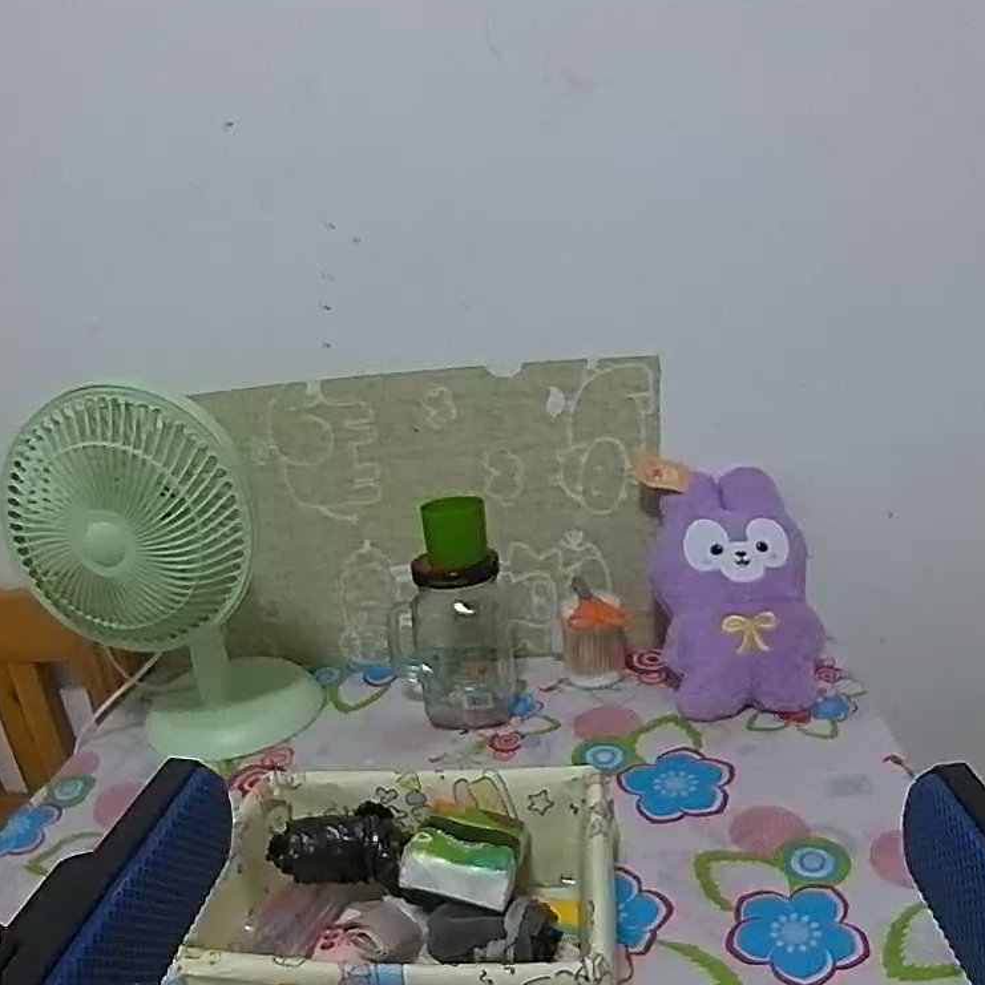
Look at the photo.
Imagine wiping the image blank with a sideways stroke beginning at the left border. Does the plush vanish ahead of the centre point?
no

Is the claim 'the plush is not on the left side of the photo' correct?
yes

